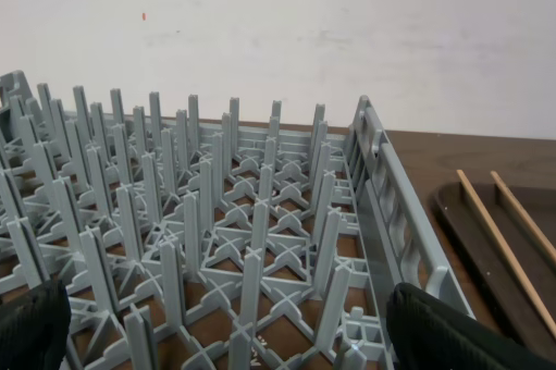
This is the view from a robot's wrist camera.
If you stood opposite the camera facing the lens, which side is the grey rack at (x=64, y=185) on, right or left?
right

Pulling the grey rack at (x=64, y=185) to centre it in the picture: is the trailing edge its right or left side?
left

